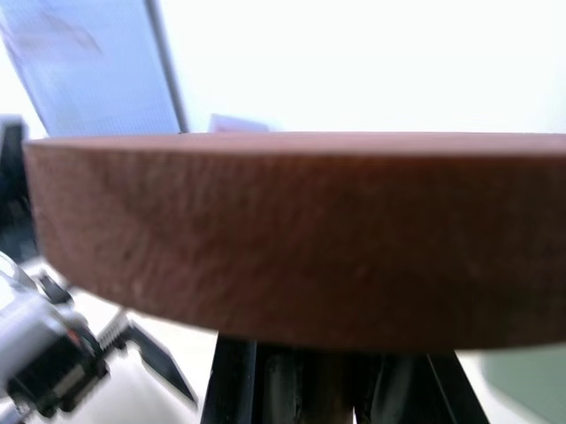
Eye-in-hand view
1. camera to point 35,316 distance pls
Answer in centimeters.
The camera is 21.9 cm from point 35,316.
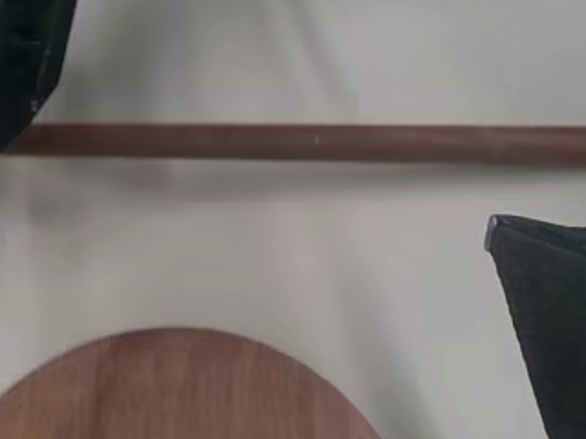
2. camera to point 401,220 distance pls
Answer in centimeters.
The camera is 23.3 cm from point 401,220.
